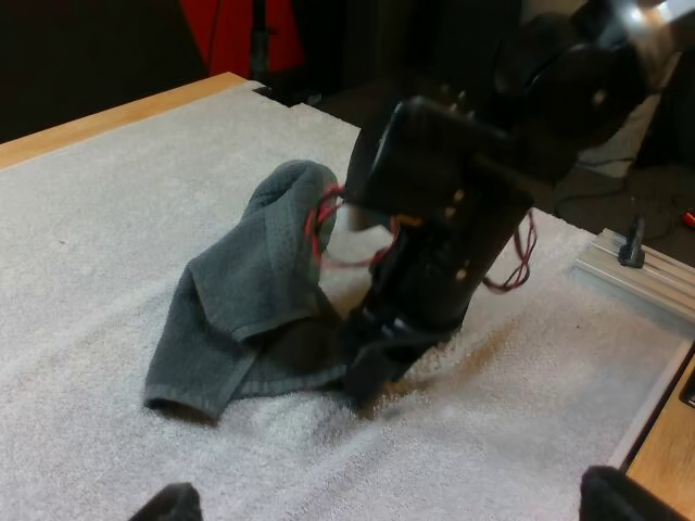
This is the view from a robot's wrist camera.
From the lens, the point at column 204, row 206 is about 0.62 m away.
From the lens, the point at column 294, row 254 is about 0.46 m away.
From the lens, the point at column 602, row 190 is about 1.08 m away.
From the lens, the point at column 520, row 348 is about 0.52 m away.
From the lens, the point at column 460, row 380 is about 0.49 m away.
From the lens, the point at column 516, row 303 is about 0.56 m away.
